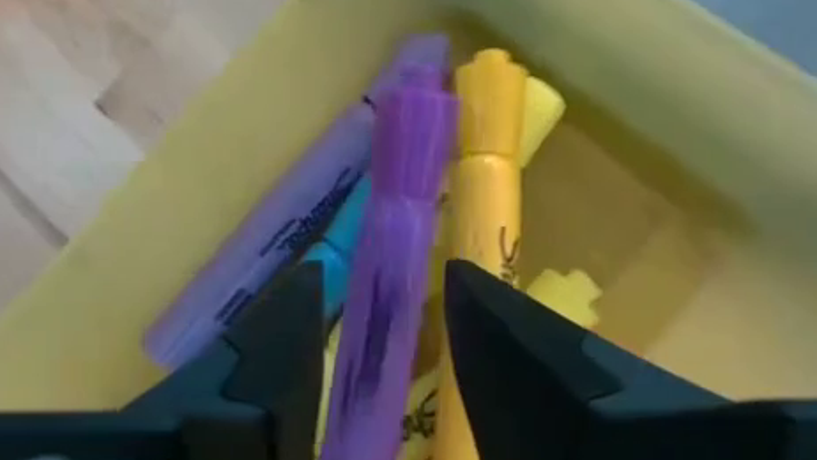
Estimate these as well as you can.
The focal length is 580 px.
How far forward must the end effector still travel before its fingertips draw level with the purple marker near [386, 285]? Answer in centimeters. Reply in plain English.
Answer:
It's 1.7 cm.
